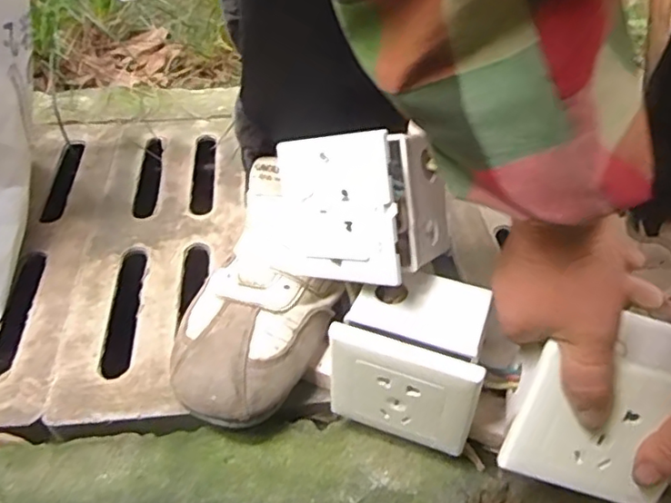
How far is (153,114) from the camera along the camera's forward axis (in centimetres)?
69.2

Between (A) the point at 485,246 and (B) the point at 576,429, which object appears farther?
(A) the point at 485,246

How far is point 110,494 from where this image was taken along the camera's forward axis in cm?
37.1

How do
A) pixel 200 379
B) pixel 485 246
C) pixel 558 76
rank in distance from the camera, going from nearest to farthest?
1. pixel 558 76
2. pixel 200 379
3. pixel 485 246

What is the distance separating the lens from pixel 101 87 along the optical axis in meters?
0.737

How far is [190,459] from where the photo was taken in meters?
0.388

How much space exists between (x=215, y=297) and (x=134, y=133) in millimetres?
326

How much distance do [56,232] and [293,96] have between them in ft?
0.977

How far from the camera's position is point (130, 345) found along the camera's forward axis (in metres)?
0.448

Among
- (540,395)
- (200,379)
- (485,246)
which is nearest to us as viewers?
(540,395)

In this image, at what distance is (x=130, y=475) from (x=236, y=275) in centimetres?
14.4

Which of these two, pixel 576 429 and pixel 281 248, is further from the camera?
pixel 281 248

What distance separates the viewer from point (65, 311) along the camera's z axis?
47.4 cm

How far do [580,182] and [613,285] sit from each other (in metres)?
0.072

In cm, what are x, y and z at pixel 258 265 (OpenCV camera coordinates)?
(-5.2, 1.0, 41.0)

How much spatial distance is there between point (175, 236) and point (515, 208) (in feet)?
1.202

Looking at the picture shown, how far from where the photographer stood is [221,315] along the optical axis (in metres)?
0.399

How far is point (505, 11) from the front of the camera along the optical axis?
0.719 ft

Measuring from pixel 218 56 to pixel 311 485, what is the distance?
627mm

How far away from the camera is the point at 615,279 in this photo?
0.906 feet

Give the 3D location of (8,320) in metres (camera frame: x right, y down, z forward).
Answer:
(-0.254, 0.054, 0.468)

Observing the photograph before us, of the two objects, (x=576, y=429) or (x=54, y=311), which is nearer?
(x=576, y=429)

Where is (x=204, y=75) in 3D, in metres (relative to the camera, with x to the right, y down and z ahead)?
(-0.177, -0.237, 0.808)
